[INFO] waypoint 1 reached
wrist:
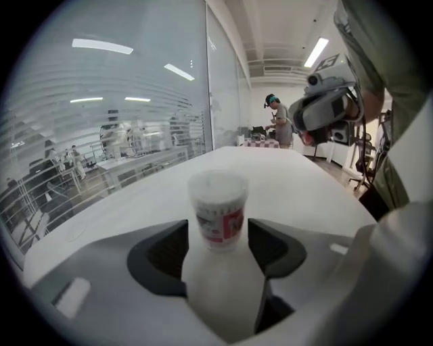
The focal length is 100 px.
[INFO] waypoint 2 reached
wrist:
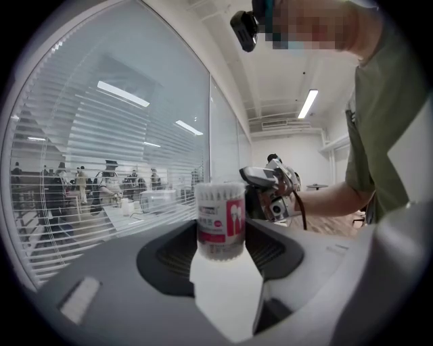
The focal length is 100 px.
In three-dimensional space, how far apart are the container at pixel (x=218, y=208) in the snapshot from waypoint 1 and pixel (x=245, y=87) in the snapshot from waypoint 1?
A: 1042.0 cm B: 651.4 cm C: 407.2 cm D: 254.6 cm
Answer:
D
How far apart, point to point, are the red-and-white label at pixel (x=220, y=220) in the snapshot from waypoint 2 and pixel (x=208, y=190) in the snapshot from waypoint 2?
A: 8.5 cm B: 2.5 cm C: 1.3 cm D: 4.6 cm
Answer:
B
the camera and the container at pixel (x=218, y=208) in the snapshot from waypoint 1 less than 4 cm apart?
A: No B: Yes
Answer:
A
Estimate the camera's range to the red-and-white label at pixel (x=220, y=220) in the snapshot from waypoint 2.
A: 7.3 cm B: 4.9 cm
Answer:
A
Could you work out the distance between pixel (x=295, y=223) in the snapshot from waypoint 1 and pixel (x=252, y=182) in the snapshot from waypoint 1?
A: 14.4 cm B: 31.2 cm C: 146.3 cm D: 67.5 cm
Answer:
A
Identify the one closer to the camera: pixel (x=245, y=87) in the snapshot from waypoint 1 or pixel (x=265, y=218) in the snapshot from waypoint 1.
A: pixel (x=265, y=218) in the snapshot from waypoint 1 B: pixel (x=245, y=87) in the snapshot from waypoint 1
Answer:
A
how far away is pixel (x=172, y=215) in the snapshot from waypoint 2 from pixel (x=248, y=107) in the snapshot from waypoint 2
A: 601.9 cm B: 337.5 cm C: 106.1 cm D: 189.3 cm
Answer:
B
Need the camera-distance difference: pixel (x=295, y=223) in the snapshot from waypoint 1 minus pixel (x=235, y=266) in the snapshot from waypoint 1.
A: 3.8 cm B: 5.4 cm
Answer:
A
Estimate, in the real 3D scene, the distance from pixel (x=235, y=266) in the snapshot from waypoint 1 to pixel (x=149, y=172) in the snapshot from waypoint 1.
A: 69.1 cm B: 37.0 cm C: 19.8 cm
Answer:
B
